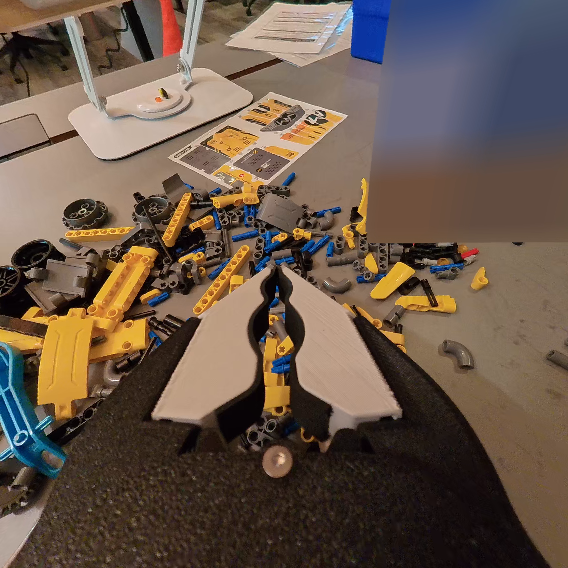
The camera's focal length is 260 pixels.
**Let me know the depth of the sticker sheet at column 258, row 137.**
Estimated at 329 mm.

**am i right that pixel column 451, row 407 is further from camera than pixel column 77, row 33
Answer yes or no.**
No

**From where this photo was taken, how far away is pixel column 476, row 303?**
The depth is 193 mm.

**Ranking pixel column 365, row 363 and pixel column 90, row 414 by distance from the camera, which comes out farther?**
It's pixel column 90, row 414.

